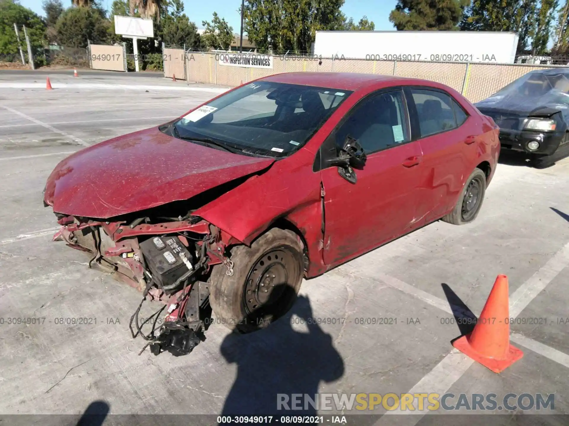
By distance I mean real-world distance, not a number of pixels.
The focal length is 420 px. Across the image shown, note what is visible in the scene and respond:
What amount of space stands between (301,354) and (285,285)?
1.70 feet

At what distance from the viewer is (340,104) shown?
346cm

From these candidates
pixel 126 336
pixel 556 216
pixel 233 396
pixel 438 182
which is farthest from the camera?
pixel 556 216

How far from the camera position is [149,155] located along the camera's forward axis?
10.5ft

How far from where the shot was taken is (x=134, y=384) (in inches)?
103

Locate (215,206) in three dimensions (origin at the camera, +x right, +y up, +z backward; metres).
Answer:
(-0.43, 0.04, -2.67)

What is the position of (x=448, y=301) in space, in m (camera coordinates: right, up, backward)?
(1.41, -0.76, -3.65)

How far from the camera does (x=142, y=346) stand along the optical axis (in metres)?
2.95

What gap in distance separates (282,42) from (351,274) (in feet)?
121

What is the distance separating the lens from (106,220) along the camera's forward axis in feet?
9.11

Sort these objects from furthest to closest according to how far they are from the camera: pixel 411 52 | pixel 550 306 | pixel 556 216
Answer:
pixel 411 52 → pixel 556 216 → pixel 550 306

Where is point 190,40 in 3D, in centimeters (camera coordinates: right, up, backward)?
(-983, 1809, -4419)

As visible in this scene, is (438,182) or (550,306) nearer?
(550,306)

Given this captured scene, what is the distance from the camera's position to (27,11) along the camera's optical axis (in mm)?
38188

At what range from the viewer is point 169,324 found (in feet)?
9.12

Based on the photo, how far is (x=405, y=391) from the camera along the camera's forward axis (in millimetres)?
2648

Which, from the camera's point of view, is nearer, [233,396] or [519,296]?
[233,396]

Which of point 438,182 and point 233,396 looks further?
point 438,182

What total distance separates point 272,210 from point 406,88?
2115 mm

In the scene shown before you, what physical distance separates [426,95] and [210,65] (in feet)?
84.6

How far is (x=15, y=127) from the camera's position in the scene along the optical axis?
10.0 m

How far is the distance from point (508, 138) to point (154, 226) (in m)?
7.26

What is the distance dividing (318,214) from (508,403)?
171 centimetres
